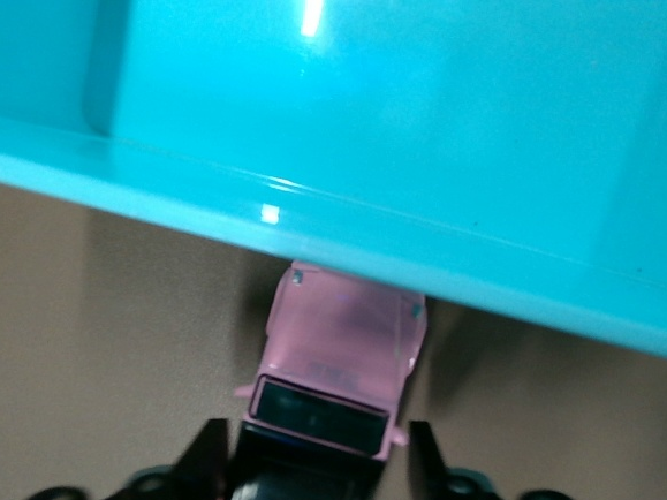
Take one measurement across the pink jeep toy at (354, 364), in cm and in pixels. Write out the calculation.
Actual size ≈ 4.4 cm
Opposite edges: (268, 342), (405, 378)
Size in the image = √((405 - 268)² + (378 - 342)²) = 142 px
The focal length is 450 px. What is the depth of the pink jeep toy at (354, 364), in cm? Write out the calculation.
Distance from the camera = focal length × actual size / size in the image = 450 × 4.4 / 142 = 13.9 cm
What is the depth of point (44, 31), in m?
0.143
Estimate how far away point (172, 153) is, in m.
0.168
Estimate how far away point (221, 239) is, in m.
0.087
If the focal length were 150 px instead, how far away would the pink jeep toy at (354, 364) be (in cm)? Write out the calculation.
Distance from the camera = focal length × actual size / size in the image = 150 × 4.4 / 142 = 4.6 cm
